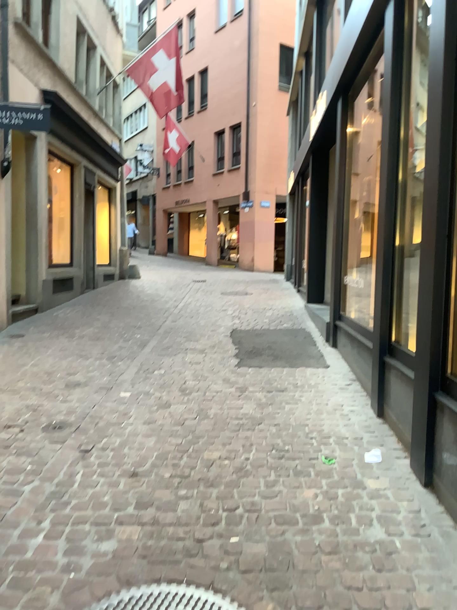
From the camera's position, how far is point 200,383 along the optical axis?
453 centimetres

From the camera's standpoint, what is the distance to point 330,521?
91.9 inches

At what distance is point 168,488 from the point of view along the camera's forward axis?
8.74ft

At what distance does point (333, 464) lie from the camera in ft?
9.57

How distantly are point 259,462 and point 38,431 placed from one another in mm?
1542

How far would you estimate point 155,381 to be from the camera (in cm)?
462

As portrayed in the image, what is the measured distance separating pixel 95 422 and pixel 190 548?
1.67 m

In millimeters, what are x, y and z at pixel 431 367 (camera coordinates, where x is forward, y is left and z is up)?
(2488, -1000, -337)

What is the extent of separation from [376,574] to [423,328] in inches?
45.2

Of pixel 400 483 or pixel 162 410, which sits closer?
pixel 400 483

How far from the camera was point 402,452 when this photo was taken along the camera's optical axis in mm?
3070

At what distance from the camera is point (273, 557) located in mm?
2078

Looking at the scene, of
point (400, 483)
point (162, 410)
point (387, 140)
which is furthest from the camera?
point (162, 410)

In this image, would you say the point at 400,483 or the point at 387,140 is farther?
the point at 387,140

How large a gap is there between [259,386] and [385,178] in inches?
80.1

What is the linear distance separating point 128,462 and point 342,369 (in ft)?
8.56

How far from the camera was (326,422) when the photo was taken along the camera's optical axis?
11.7ft

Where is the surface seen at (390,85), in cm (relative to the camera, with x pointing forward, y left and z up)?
(346, -111, 145)

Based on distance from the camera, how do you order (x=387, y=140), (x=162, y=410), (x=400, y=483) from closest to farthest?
(x=400, y=483)
(x=387, y=140)
(x=162, y=410)

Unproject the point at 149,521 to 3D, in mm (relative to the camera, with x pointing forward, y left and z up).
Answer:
(2357, 361, -1040)

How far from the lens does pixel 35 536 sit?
2.25m

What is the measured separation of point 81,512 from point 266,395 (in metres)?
2.04
